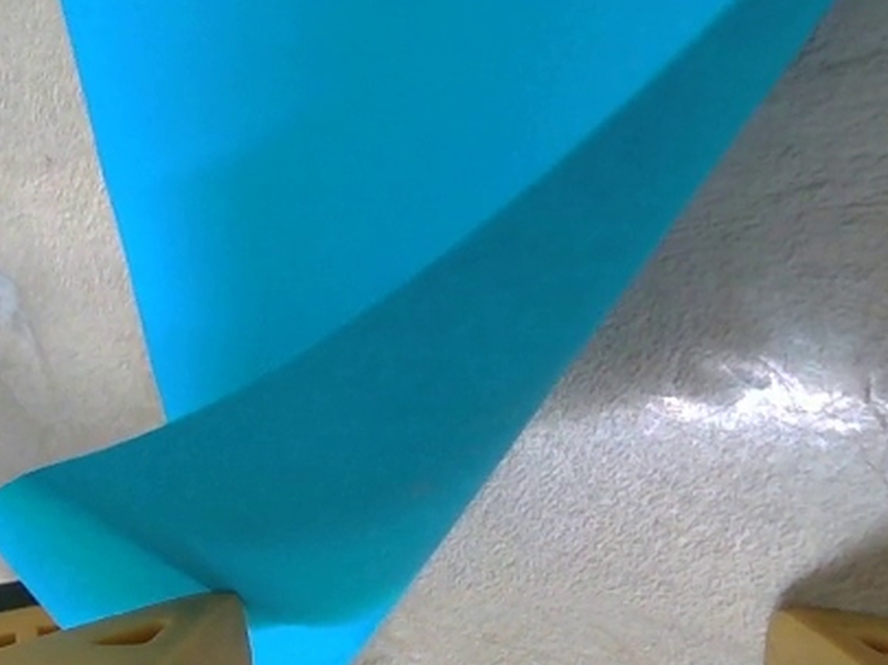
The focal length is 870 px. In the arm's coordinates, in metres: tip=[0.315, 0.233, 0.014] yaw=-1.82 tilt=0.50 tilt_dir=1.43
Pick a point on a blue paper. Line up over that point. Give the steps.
Blue paper: pixel (417, 55)
Spot straight below the gripper: (563, 564)
Error right in the image ≈ -0.013 m
Error up in the image ≈ 0.059 m
Image right, in the arm's axes = (cos(yaw), sin(yaw)) = (cos(-1.82), sin(-1.82)) = (-0.247, -0.969)
Image up, in the arm's axes = (-sin(yaw), cos(yaw)) = (0.969, -0.247)
Move = error right × image right + error up × image up = -0.013 × (-0.247, -0.969) + 0.059 × (0.969, -0.247) = (0.060, -0.002) m
Target = tip + move = (0.315, 0.233) + (0.060, -0.002) = (0.375, 0.231) m
Length of the move = √(0.060² + (-0.002)²) = 0.060 m
Already lined up (within 0.02 m)? 0.060 ≥ 0.02, so no
